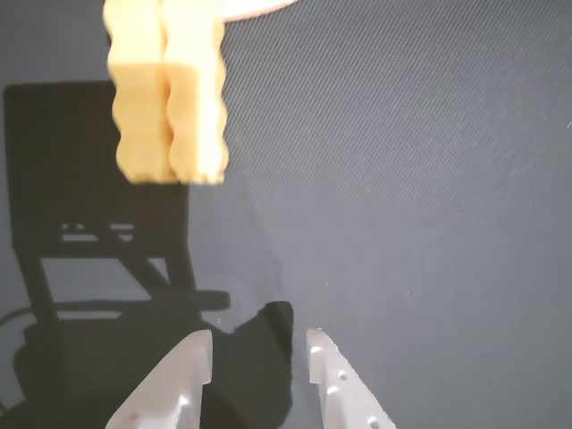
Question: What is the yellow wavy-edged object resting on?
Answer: a dark grey surface

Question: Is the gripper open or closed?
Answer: The gripper is open.

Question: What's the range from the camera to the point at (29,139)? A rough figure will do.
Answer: Around 12 cm.

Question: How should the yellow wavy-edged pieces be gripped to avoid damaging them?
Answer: gently, by their sides

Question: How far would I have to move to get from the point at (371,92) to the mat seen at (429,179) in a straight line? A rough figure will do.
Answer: It comes to 3 cm.

